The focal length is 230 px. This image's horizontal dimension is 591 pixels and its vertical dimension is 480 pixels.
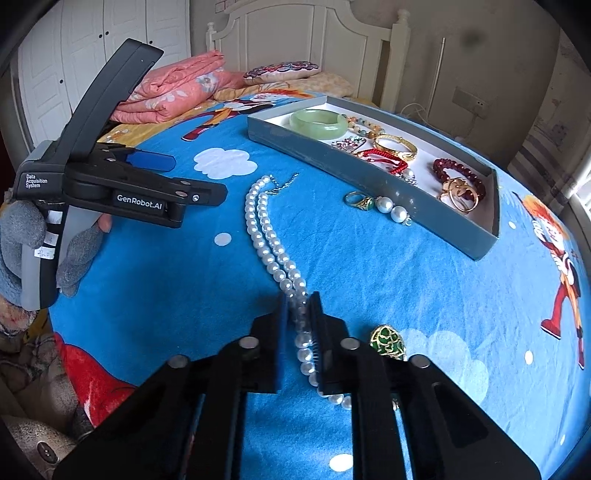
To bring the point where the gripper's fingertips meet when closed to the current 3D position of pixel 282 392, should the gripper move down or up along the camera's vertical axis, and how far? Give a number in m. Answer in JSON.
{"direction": "down", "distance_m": 0.039}

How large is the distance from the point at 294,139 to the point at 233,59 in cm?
169.1

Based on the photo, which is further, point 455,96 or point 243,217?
point 455,96

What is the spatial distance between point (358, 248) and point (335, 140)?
0.171 metres

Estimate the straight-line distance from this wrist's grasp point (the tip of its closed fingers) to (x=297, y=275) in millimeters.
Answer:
20

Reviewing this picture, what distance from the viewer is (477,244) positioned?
0.143m

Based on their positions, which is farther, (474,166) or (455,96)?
(455,96)

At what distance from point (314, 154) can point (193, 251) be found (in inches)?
5.61

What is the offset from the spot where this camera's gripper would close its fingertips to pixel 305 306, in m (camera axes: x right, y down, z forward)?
(0.003, -0.003, -0.010)

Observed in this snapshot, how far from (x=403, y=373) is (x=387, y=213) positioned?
140mm

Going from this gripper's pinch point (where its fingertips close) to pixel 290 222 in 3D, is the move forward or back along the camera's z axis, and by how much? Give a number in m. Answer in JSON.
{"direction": "forward", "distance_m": 0.044}

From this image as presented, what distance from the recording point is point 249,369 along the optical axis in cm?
6.8

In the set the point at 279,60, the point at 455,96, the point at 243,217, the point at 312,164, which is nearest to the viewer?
the point at 243,217

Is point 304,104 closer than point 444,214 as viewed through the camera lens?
No

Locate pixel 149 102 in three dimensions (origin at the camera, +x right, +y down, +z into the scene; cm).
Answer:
(-68.5, -65.9, 73.3)

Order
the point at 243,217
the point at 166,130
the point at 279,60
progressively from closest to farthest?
the point at 243,217 → the point at 166,130 → the point at 279,60

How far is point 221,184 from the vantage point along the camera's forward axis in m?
0.170

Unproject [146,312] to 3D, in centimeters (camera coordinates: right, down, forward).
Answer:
(-9.9, 4.5, 12.1)

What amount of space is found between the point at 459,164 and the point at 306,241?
254 millimetres

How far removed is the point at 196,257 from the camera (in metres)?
0.150

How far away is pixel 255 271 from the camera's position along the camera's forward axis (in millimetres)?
144

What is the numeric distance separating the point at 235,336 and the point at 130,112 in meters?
1.323

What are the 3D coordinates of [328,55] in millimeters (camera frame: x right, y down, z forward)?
(165, -997, 892)

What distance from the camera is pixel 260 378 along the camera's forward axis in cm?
6.5

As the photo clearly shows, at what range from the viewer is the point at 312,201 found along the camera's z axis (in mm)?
190

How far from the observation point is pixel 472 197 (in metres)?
0.198

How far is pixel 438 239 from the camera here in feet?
0.547
